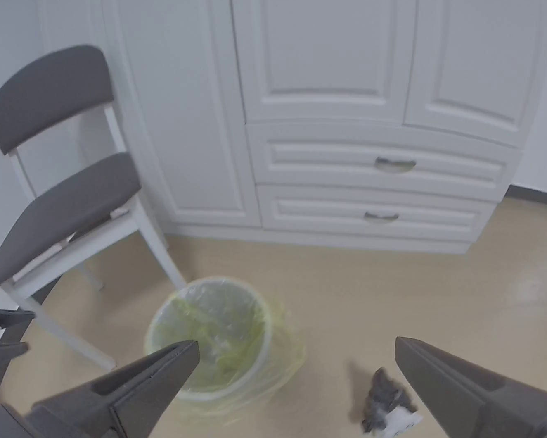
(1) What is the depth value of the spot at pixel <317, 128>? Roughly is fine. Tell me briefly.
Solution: Estimated at 511 mm.
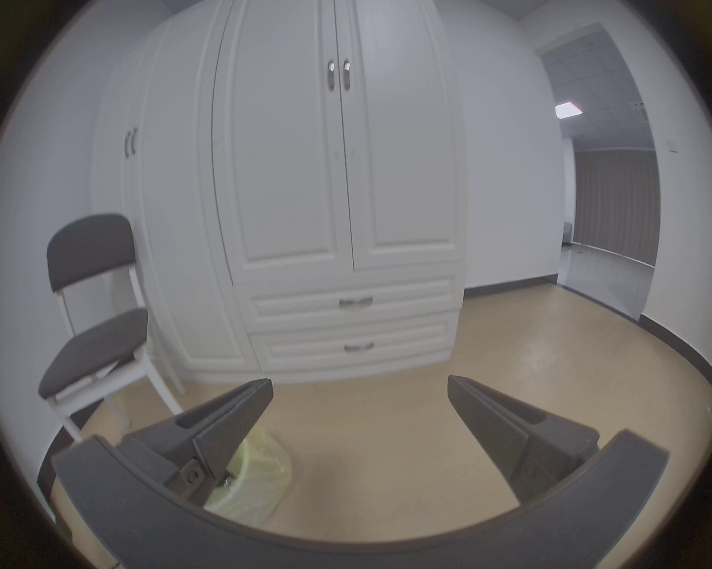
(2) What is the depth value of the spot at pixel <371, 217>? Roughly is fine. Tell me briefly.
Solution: Estimated at 545 mm.
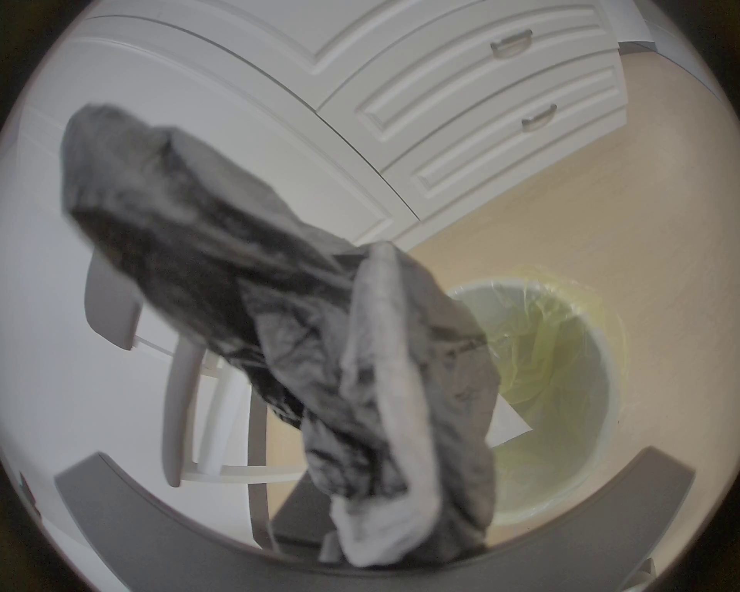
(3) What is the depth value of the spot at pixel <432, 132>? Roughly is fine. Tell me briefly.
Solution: Estimated at 326 mm.
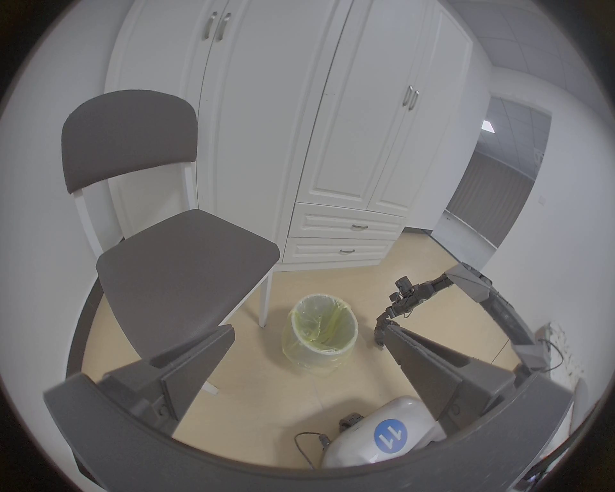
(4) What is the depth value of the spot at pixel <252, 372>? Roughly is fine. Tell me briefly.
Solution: Estimated at 511 mm.
